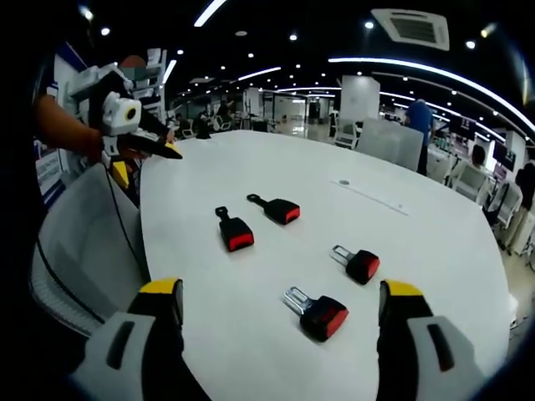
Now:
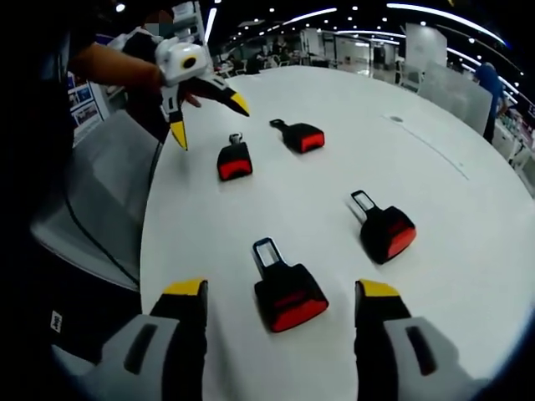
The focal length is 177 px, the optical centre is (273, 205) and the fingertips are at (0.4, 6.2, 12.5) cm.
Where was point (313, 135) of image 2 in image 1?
[292, 210]
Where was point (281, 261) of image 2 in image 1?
[308, 297]
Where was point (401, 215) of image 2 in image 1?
[368, 253]
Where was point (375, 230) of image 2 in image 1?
[355, 266]
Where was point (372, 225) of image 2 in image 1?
[351, 263]
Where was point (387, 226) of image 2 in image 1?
[362, 262]
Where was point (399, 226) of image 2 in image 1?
[369, 259]
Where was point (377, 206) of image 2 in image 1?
[351, 252]
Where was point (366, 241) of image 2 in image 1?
[351, 274]
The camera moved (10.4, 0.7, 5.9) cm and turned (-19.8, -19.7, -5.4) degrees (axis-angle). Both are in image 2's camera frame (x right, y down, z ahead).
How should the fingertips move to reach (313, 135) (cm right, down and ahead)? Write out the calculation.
Match in image 1: (292, 210)
Lens distortion: small
With the camera's turn undone = (292, 210) rotated by (19.8, 19.7, 5.4) degrees = (365, 149)
Parallax in x = 365 - 313 = 52 px
Pixels from centre = 365 - 273 = 92 px
Depth = (focal length * move right - pixels from centre * move ahead) / parallax = (177 * 10.4 - 92 * 5.9) / 52 = (1840.8 - 542.8) / 52 = 1298 / 52 = 25.0 cm
Right of the camera: about 6.0 cm
Down from the camera: about -10.6 cm
Offset = (right, down, depth) - fingertips = (6.0, -10.6, 25.0) - (0.4, 6.2, 12.5) = (5.6, -16.8, 12.5) cm
Between the fingers? no
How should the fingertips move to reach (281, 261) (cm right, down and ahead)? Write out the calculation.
Match in image 1: (308, 297)
Lens distortion: large, but it mostly cancels out here
With the camera's turn undone = (308, 297) rotated by (19.8, 19.7, 5.4) degrees = (364, 240)
Parallax in x = 364 - 281 = 83 px
Pixels from centre = 364 - 273 = 91 px
Depth = (focal length * move right - pixels from centre * move ahead) / parallax = (177 * 10.4 - 91 * 5.9) / 83 = (1840.8 - 536.9) / 83 = 1303.9 / 83 = 15.7 cm
Right of the camera = (x - centre x) * depth / focal length = (281 - 273) * 15.7 / 177 = 0.7 cm
Down from the camera = (y - centre y) * depth / focal length = (261 - 205) * 15.7 / 177 = 5.0 cm
Offset = (right, down, depth) - fingertips = (0.7, 5.0, 15.7) - (0.4, 6.2, 12.5) = (0.3, -1.2, 3.2) cm
Between the fingers? no
